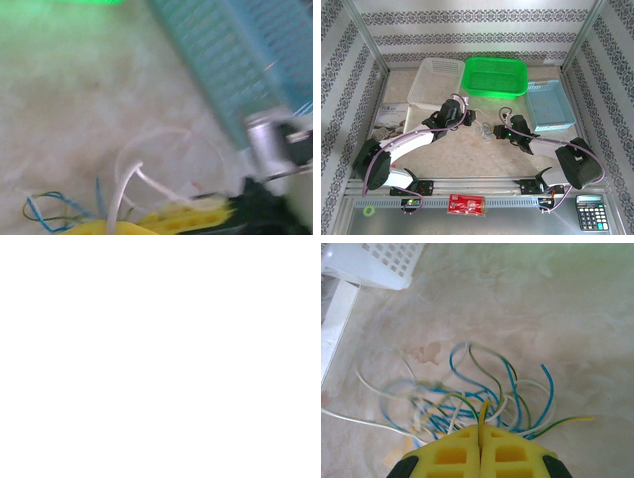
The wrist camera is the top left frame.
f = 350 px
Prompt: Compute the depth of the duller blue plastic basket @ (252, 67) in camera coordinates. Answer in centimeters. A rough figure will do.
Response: 38 centimeters.

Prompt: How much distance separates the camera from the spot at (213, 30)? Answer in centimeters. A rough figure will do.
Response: 39 centimeters.

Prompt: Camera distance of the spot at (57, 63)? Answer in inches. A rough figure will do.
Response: 12 inches.

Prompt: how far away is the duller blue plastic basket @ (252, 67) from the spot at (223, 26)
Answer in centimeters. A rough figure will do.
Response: 5 centimeters.

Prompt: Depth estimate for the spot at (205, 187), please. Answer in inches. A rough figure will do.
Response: 15 inches.

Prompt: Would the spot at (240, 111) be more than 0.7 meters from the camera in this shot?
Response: No.

